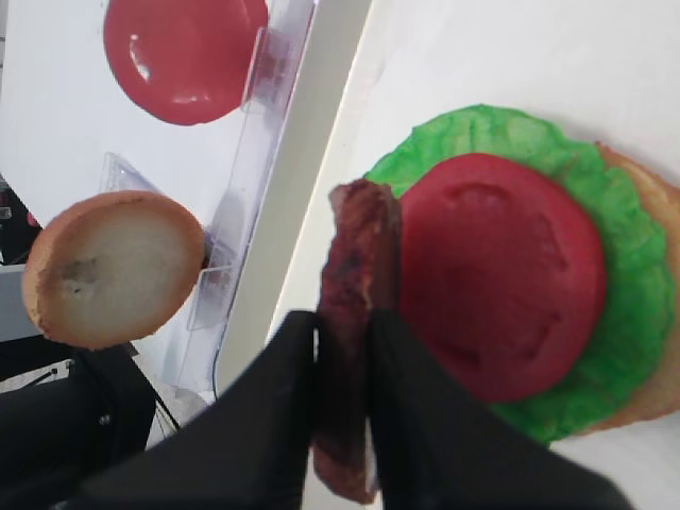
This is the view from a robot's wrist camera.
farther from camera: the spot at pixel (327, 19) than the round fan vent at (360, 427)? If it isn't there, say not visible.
not visible

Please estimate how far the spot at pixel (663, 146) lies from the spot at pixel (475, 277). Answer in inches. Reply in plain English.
They're about 2.7 in apart.

